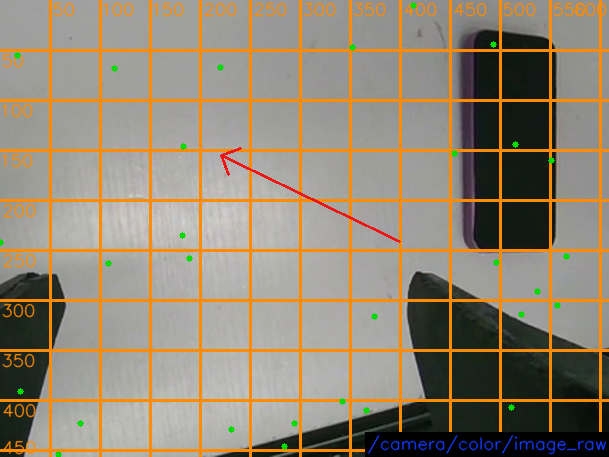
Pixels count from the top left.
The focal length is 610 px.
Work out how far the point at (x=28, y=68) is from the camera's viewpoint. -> 300 mm.
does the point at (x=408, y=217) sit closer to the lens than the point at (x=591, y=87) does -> Yes.
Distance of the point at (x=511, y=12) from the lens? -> 435 mm.
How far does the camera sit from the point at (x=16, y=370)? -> 118 mm.
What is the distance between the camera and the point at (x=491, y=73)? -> 417 mm.
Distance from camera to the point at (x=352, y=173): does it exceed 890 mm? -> No.
